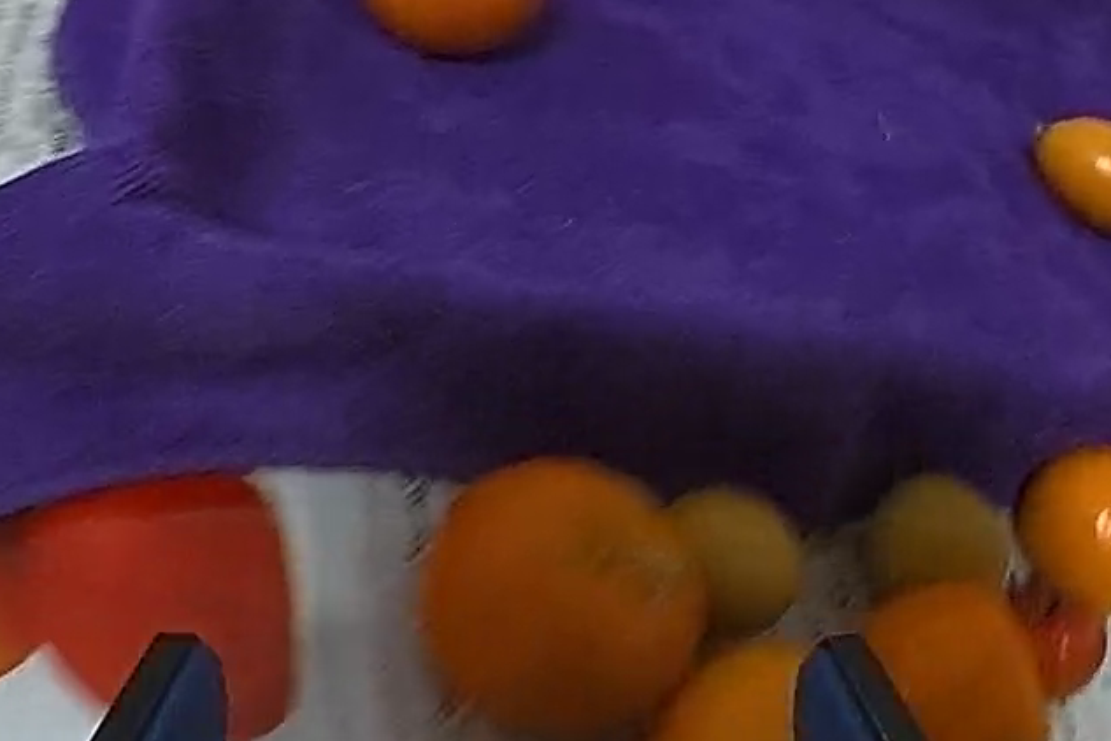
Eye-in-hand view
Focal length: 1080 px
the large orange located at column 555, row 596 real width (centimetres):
4.0
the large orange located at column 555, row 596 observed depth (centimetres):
13.9
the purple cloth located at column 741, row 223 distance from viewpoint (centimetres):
23.6
